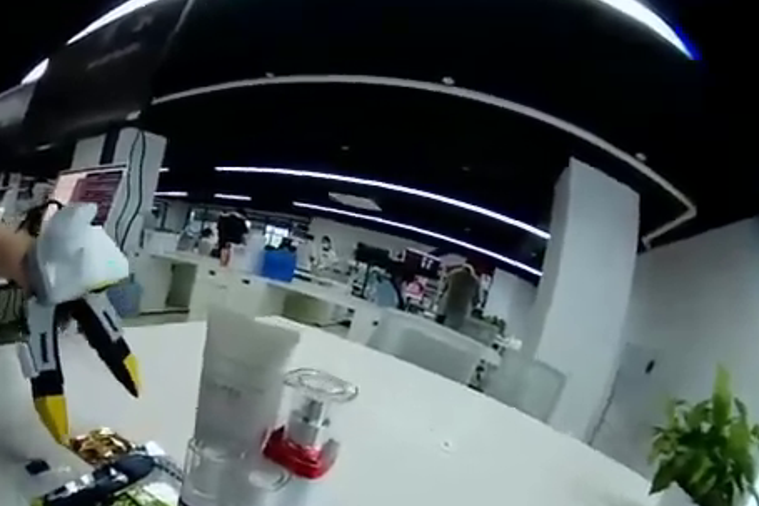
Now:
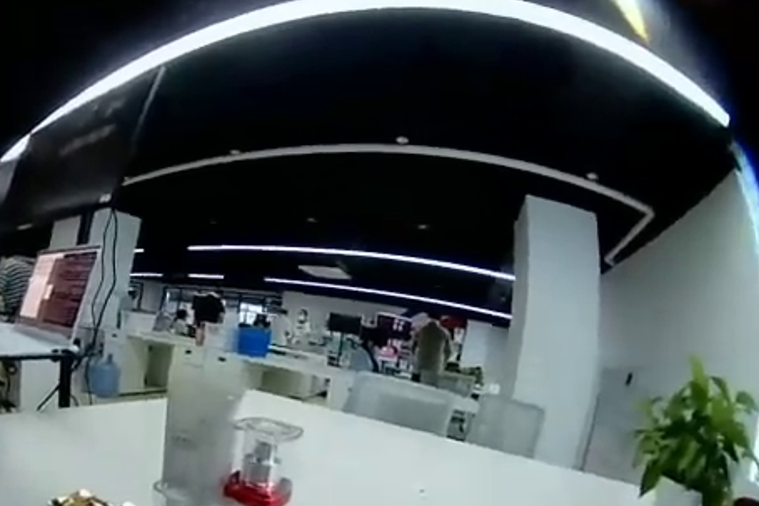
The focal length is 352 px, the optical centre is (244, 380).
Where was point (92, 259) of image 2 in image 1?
[117, 179]
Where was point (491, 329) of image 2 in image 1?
[518, 281]
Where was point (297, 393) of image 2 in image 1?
[318, 320]
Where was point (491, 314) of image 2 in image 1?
[520, 267]
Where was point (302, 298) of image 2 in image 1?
[330, 225]
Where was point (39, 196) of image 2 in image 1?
[61, 115]
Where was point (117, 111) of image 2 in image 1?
[147, 26]
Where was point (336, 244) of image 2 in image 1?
[369, 175]
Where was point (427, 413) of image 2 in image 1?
[452, 359]
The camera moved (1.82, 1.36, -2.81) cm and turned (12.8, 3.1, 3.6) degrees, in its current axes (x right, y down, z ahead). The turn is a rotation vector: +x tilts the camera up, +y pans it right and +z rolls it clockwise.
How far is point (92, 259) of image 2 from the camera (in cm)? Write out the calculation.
In image 1: (117, 179)
Lens distortion: too large to triangulate
Depth: about 71.1 cm
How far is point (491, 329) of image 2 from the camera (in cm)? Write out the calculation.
In image 1: (518, 281)
Lens distortion: too large to triangulate
Depth: about 426.4 cm
